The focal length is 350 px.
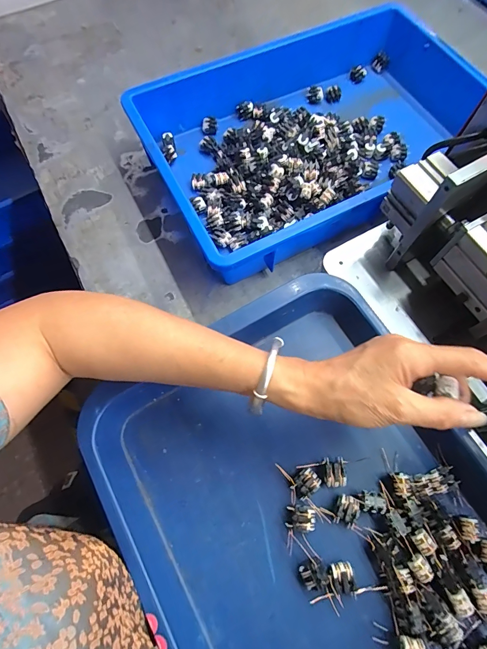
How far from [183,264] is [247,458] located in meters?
0.243

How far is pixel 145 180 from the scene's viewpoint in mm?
497

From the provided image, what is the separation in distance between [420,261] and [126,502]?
377 millimetres

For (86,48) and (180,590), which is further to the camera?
(86,48)

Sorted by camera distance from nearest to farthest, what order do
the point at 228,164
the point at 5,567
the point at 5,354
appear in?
the point at 5,567 → the point at 5,354 → the point at 228,164

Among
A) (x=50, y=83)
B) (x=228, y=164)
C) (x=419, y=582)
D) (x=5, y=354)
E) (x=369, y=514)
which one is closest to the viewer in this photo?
(x=5, y=354)

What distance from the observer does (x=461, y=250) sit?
0.295 metres

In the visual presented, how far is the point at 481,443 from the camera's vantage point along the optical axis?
32.2 centimetres

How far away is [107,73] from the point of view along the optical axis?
58.3 cm

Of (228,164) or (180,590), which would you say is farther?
(228,164)

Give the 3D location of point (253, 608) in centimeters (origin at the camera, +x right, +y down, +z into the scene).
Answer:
(0.8, 23.2, 28.8)

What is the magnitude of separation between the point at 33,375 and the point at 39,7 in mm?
777

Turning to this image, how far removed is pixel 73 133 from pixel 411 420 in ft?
1.934

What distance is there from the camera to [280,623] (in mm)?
283

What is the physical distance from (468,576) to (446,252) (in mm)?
268

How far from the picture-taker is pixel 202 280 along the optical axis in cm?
43.4

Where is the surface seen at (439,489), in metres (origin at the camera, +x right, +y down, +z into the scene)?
(0.173, 0.146, 0.306)

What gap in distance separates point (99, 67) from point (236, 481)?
664mm

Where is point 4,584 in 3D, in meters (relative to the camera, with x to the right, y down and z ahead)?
(-0.115, 0.125, 0.173)

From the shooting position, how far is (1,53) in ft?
1.956

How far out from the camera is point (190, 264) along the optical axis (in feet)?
1.449

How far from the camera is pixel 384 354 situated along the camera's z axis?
23.0 cm
